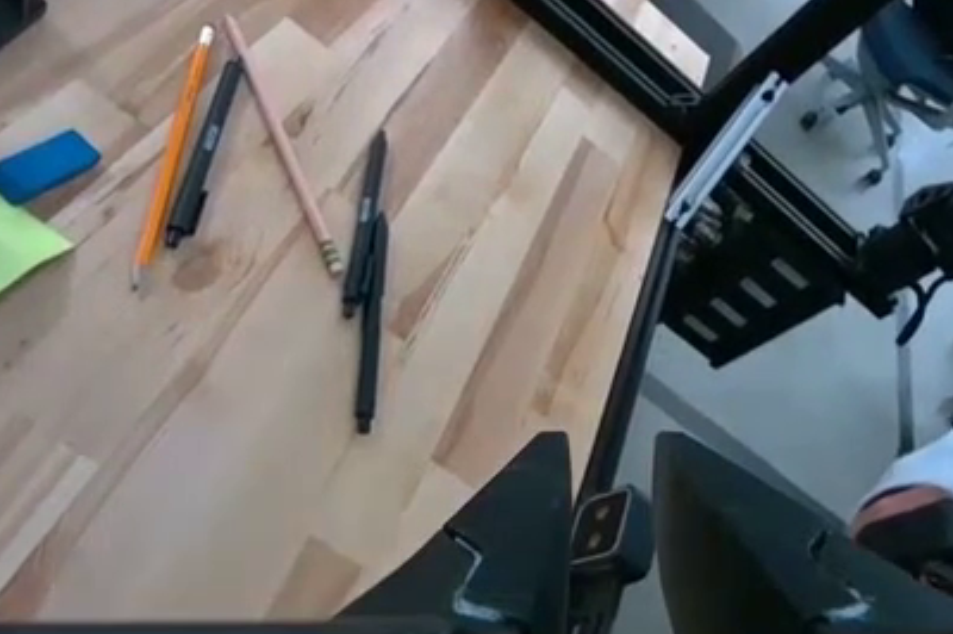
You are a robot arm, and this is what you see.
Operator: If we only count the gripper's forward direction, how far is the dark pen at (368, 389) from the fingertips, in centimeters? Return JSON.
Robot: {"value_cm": 28.6}
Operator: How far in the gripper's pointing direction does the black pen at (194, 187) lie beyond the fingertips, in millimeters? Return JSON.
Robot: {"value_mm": 313}
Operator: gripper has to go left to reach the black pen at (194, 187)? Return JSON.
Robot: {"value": true}
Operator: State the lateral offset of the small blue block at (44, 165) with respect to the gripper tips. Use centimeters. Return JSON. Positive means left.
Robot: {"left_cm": 25.6}
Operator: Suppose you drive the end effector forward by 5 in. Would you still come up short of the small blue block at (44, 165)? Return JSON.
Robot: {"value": true}
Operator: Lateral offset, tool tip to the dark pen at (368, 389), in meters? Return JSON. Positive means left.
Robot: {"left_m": 0.113}
